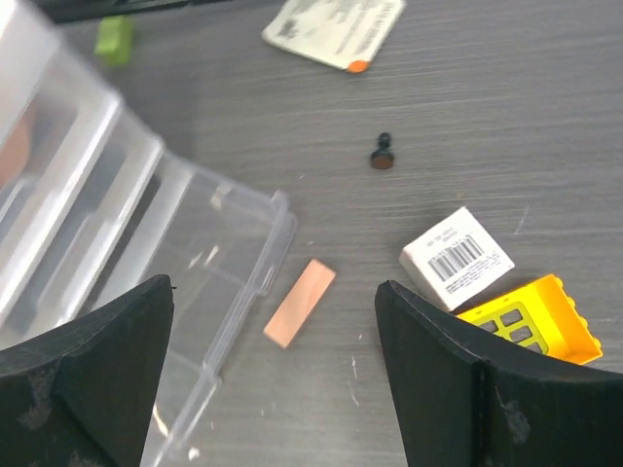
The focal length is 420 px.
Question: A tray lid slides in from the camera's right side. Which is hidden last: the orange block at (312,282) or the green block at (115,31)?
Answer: the green block

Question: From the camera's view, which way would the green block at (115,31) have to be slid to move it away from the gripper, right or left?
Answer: left

